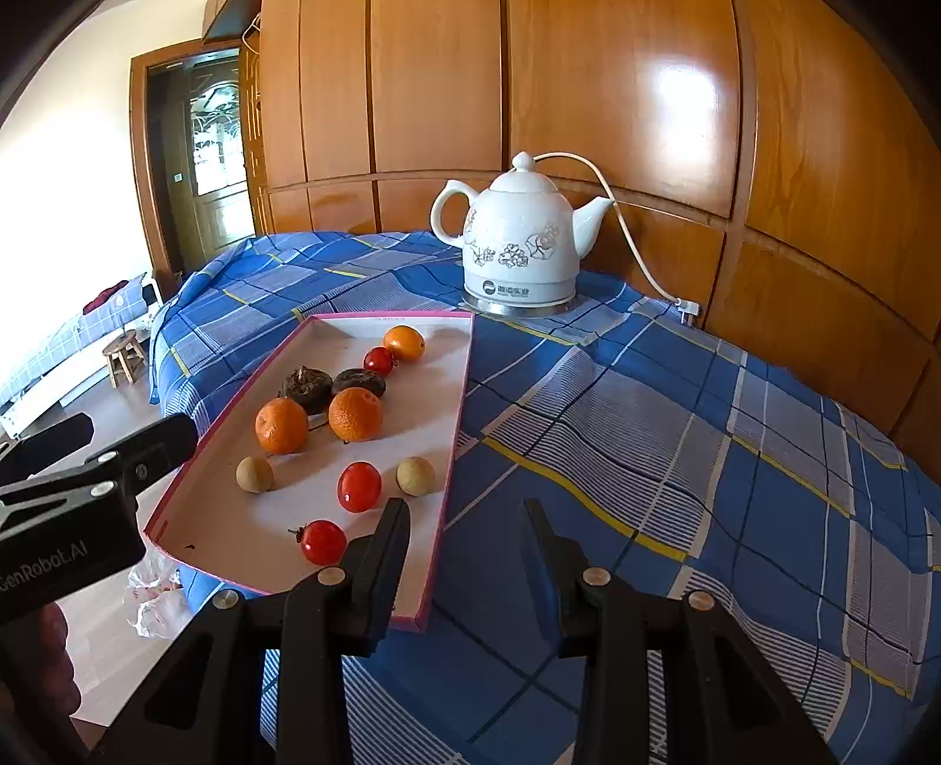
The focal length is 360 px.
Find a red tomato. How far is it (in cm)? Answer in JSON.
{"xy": [360, 482], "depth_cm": 19.7}
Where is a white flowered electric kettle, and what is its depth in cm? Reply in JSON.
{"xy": [524, 243], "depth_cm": 36.2}
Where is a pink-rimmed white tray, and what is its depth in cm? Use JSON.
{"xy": [227, 532], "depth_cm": 19.0}
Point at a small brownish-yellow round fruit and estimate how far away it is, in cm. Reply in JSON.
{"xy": [253, 474], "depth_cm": 20.7}
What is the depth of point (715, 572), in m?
0.169
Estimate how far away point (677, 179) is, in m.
0.351
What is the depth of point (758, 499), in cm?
20.9
